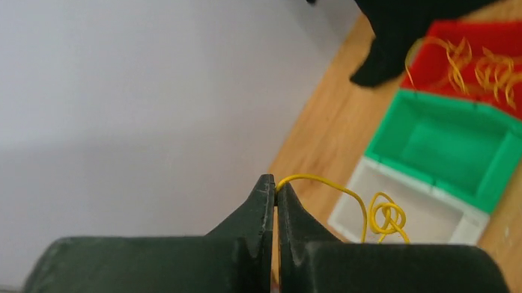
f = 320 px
(1) Lateral offset, tool tip to the white bin near (412, 182) in mm? Return JSON. Use signs: + is left.
Solution: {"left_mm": -178}
(2) Quick one: depth of the white bin near (412, 182) in mm? Return JSON.
Solution: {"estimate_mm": 434}
